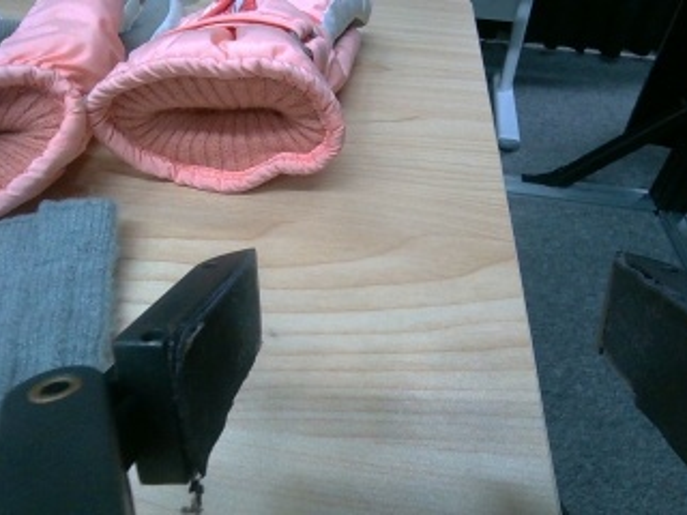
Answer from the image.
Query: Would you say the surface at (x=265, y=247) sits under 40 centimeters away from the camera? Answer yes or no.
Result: yes
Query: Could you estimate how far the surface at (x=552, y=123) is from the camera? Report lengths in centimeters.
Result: 143.2 centimeters
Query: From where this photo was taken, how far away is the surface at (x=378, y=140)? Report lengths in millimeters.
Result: 235 millimeters
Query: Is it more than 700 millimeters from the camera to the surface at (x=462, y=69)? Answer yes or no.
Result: no
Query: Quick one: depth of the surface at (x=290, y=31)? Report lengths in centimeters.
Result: 19.4 centimeters
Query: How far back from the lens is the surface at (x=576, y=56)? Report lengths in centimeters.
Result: 184.6 centimeters
